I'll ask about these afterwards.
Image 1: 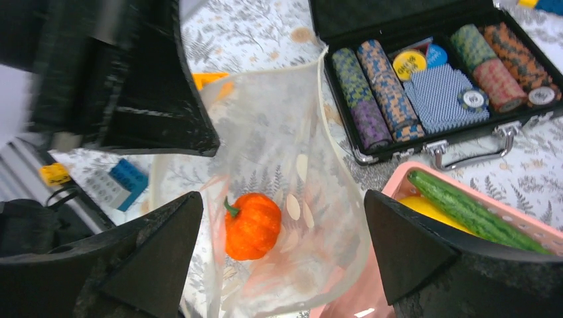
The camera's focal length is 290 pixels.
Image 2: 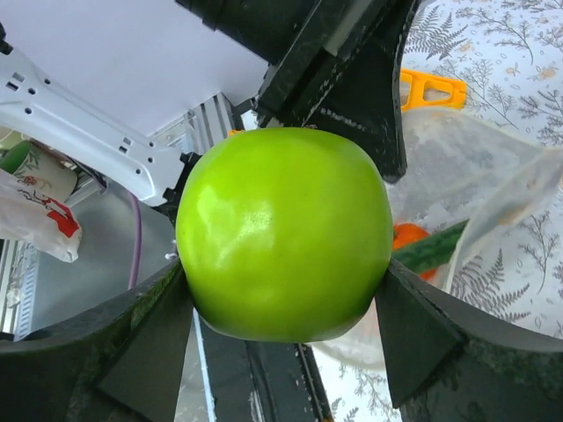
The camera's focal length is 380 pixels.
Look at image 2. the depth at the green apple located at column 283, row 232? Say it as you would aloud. Ten centimetres
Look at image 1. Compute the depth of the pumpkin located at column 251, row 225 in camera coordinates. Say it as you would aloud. Thirty-three centimetres
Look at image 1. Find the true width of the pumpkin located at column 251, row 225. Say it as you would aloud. Seven centimetres
